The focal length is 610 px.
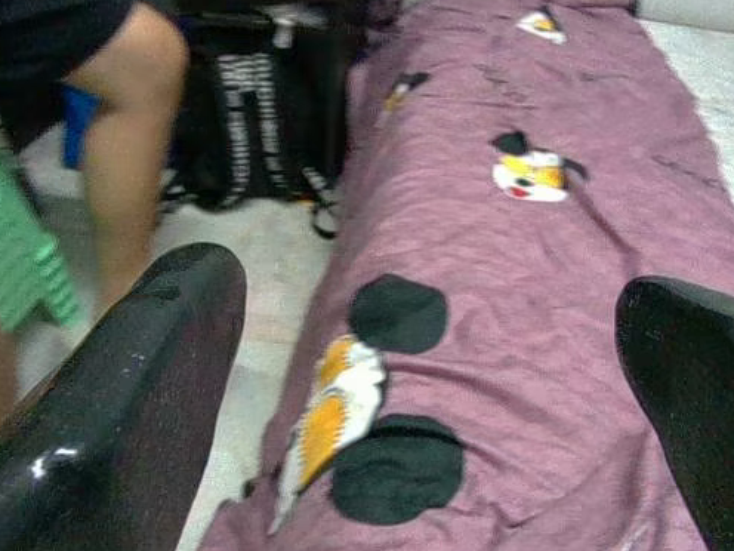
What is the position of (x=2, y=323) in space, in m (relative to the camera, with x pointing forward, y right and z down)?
(0.877, -0.513, 0.067)

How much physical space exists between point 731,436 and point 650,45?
1.142 meters

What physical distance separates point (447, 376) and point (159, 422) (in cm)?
41.7

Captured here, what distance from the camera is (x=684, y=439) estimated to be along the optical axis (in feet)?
0.272

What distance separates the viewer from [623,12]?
44.25 inches

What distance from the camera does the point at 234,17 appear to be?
1047 mm

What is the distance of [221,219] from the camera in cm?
126.0

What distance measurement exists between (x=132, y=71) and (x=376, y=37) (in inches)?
25.84

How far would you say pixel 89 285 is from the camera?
1.113m

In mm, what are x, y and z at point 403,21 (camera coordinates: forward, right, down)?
(1094, 67, -472)

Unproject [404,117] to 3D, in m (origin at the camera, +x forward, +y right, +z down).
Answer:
(0.812, 0.052, -0.215)

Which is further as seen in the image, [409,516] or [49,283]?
[49,283]

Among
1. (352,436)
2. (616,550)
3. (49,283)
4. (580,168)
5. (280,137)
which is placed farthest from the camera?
(280,137)

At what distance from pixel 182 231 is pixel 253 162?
0.201 meters

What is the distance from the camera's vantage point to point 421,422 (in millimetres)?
438

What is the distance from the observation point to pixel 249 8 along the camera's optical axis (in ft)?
3.390

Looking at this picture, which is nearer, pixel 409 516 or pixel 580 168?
pixel 409 516

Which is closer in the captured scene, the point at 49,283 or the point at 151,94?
the point at 151,94

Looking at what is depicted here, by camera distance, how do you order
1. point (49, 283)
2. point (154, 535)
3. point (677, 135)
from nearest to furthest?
1. point (154, 535)
2. point (677, 135)
3. point (49, 283)

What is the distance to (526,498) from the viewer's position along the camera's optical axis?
1.301 ft

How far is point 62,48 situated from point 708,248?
0.770m

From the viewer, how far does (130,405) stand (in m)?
0.063

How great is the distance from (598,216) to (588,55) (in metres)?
0.465
